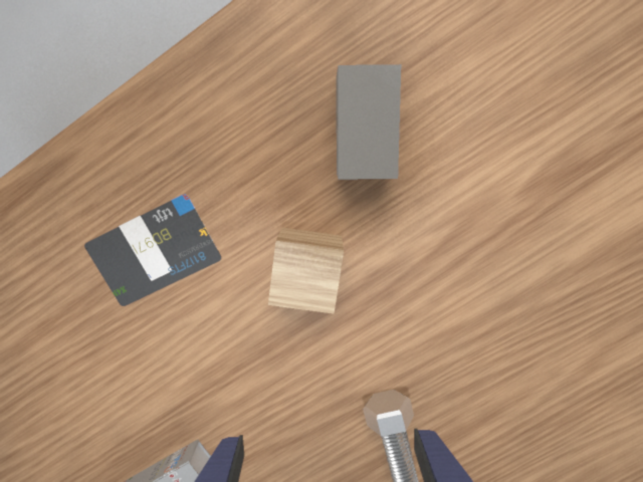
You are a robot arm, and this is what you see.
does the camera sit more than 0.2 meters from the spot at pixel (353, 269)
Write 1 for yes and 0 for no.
1
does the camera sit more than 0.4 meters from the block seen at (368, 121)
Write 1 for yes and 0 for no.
0
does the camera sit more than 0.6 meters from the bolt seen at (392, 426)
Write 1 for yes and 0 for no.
0
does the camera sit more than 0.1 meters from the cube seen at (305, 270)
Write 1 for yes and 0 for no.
1
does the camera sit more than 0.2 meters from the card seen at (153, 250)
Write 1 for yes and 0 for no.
1
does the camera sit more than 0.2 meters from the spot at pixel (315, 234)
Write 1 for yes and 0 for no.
1
